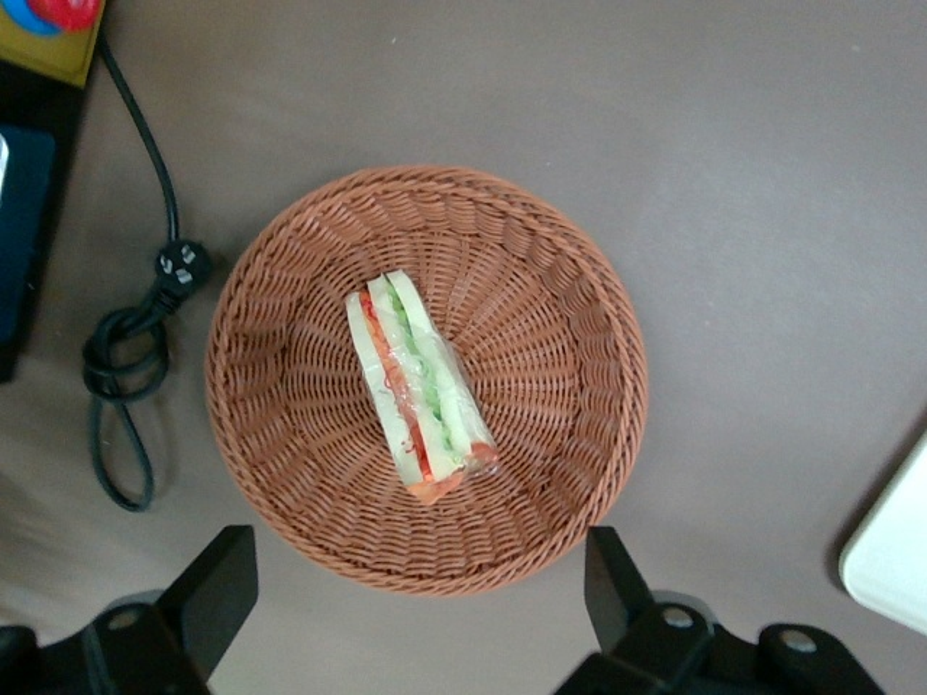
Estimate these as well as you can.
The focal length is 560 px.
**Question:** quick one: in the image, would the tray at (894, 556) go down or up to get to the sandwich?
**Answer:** Up.

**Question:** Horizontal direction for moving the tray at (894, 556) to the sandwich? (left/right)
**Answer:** Left.

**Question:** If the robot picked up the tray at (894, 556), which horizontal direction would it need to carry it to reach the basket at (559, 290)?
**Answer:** Left.

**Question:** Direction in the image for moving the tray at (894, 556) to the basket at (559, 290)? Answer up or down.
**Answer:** Up.

